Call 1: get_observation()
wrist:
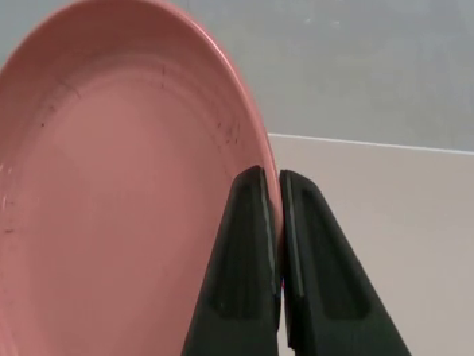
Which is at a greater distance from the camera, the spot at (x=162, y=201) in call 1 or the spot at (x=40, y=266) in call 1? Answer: The spot at (x=40, y=266) in call 1.
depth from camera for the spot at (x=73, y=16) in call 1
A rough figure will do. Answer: 6 inches.
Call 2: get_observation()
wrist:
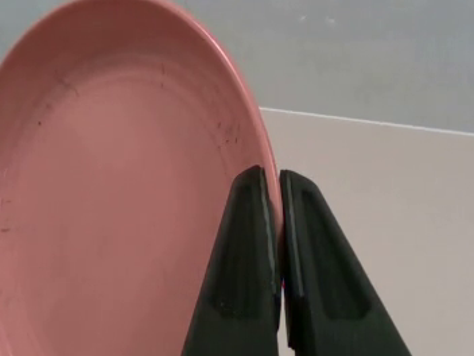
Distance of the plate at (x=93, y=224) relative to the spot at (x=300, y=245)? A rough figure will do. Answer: 4 inches.
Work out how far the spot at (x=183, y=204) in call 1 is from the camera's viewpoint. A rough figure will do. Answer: 6 inches.
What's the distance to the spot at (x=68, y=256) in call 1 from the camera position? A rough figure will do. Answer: 7 inches.
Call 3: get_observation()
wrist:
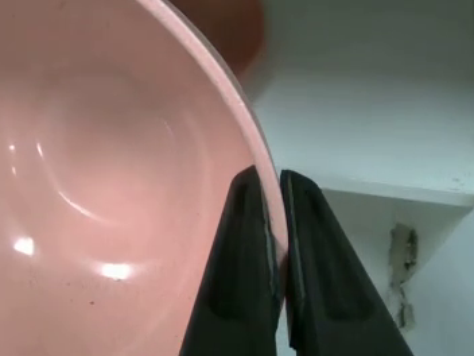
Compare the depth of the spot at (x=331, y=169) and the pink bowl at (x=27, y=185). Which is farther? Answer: The spot at (x=331, y=169).
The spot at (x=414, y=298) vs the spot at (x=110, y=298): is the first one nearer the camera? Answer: No.
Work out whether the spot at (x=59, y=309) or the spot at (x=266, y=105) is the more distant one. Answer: The spot at (x=266, y=105).
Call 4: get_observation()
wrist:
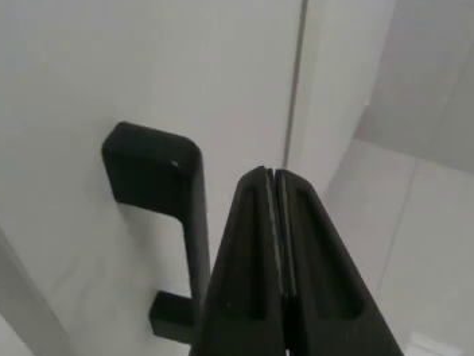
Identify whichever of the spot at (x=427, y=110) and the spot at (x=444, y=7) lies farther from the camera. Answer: The spot at (x=427, y=110).
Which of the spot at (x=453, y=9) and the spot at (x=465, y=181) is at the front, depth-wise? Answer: The spot at (x=453, y=9).
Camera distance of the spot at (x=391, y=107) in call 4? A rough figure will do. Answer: 45 inches.
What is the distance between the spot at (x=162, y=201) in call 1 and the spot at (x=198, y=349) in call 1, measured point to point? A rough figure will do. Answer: 4 inches.
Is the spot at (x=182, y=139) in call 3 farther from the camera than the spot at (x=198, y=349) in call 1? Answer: Yes.
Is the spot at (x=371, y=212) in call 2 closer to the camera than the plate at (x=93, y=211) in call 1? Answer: No.
